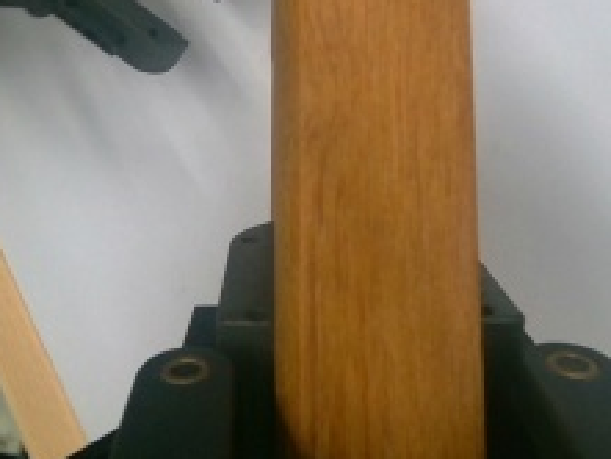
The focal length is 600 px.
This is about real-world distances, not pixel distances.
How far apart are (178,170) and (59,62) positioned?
7.5 cm

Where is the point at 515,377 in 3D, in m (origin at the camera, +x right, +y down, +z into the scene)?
(0.026, 0.018, 0.076)

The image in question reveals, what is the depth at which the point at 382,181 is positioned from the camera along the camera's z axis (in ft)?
0.23

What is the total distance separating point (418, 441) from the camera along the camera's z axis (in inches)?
2.67

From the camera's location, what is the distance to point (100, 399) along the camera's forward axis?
0.23m

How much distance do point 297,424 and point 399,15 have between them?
0.05 metres

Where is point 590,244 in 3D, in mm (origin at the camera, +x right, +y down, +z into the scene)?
(103, 6, 221)

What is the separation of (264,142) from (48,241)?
9.7cm

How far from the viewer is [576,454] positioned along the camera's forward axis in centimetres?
5.9

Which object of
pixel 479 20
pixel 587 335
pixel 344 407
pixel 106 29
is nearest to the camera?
pixel 344 407

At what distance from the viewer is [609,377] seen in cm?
7.1

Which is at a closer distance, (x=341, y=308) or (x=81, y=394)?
(x=341, y=308)

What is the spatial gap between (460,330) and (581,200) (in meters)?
0.18

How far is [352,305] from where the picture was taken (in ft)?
0.23

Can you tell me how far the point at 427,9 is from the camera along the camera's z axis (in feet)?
0.24

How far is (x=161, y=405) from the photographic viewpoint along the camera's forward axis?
0.215 ft

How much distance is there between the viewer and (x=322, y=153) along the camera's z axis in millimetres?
70

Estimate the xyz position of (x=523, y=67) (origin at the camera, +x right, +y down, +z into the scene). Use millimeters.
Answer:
(85, -63, 236)

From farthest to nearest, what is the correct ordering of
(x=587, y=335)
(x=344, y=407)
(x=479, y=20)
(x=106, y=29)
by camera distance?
(x=479, y=20), (x=587, y=335), (x=106, y=29), (x=344, y=407)

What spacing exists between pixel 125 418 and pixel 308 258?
0.086 feet

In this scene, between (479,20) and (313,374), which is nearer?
(313,374)

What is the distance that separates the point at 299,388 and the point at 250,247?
0.140 ft
